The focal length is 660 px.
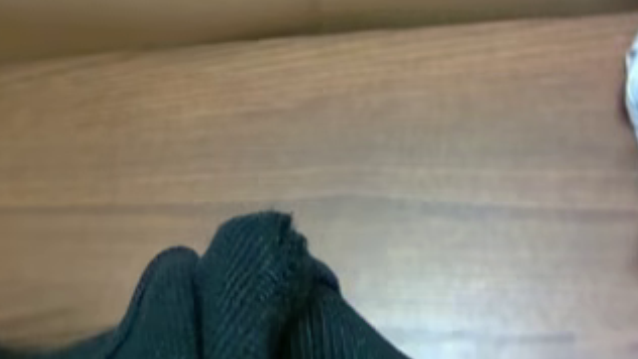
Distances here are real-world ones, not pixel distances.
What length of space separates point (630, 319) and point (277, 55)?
0.334 metres

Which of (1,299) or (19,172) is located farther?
(19,172)

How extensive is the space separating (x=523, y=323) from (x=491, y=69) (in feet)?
0.671

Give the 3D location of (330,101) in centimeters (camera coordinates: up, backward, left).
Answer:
(6.6, -56.6, -0.7)

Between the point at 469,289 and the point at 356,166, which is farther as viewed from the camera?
the point at 356,166

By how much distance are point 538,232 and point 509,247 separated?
2.2 cm

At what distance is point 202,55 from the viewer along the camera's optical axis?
60.3cm

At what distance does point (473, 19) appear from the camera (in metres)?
0.591

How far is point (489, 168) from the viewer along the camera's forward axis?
0.523m

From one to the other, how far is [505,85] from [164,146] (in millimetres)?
283

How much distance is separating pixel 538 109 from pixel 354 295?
0.659 ft

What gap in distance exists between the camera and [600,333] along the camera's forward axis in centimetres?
46.7

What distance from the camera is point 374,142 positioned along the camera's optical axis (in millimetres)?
544

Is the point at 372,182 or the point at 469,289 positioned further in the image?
the point at 372,182

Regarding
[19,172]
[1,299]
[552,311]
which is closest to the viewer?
[552,311]

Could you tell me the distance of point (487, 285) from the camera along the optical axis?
487mm

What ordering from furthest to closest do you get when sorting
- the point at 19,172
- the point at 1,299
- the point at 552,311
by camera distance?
1. the point at 19,172
2. the point at 1,299
3. the point at 552,311

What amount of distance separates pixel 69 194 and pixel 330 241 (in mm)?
235

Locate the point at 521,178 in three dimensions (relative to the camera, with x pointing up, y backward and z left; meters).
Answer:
(0.001, -0.517, -0.144)

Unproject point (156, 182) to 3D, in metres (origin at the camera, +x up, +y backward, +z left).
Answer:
(-0.003, -0.552, 0.141)

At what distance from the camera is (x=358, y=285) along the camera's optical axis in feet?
1.630

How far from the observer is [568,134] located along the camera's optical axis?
1.734 feet

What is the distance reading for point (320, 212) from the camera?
0.523 meters
